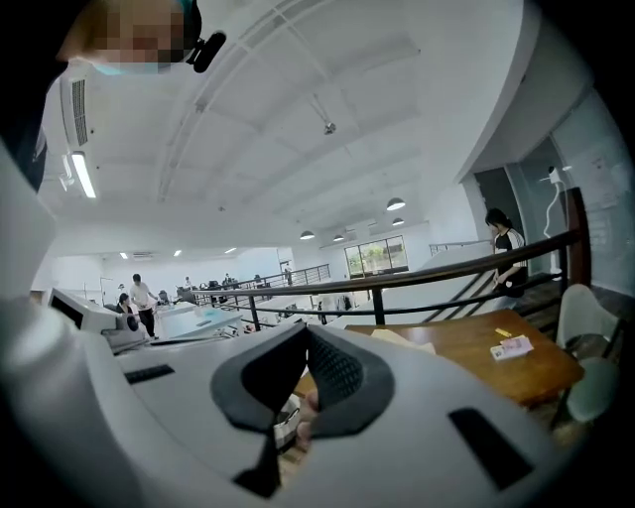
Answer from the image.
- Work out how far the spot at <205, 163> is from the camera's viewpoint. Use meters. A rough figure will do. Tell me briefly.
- From the viewpoint of this photo, the spot at <205, 163> is 2.44 meters away.
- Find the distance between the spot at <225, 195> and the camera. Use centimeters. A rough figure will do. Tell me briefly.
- The estimated depth of the spot at <225, 195> from the camera is 384 centimeters.
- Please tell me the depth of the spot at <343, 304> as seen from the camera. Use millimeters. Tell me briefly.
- The depth of the spot at <343, 304> is 8138 millimeters.
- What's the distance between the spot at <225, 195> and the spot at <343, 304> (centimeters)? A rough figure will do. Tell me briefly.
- The distance separating the spot at <225, 195> and the spot at <343, 304> is roughly 764 centimeters.
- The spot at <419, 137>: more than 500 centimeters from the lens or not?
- No
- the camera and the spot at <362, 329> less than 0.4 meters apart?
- No
